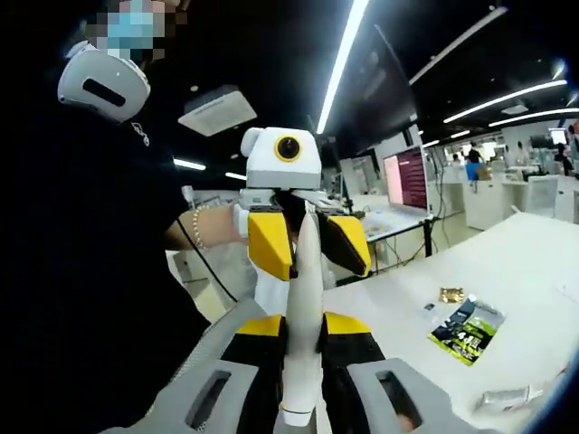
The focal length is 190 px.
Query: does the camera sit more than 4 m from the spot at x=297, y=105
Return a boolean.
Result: False
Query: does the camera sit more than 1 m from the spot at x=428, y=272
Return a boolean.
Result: False
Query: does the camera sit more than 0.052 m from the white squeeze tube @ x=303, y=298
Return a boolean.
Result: True
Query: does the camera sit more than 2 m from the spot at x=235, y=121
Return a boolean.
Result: True
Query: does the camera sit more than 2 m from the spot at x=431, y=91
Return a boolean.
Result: True
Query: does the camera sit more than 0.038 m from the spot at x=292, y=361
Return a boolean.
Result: True
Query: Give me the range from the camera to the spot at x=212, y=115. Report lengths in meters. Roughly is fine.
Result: 2.2 m
